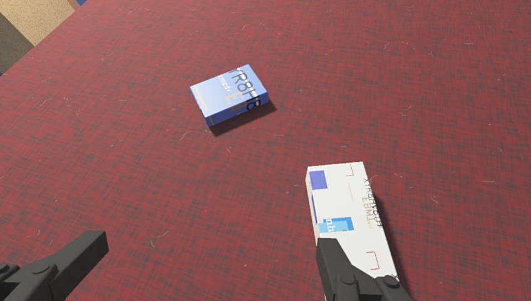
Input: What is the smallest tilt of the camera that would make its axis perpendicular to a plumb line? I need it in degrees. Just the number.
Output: 60
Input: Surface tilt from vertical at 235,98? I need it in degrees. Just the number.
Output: 90
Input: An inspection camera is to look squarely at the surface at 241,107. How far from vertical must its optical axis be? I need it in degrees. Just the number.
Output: 89
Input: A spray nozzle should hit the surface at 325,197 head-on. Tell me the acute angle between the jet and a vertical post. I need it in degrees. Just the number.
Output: 0
